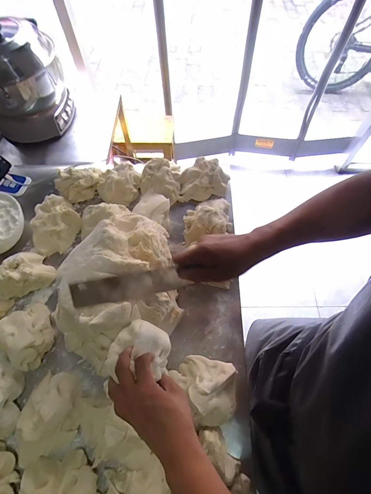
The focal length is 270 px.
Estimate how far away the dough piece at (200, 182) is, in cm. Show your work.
Opposite edges: (178, 179), (229, 179)
Real span ≈ 14.2 cm
Span in pixels = 229 − 178 = 51 px
Distance from the camera = focal length × real span ÷ span in pixels = 270 × 14.2 ÷ 51 = 75.2 cm
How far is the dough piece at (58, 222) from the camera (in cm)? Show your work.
Opposite edges: (51, 194), (51, 255)
Real span ≈ 16.0 cm
Span in pixels = 255 − 194 = 61 px
Distance from the camera = focal length × real span ÷ span in pixels = 270 × 16.0 ÷ 61 = 70.8 cm
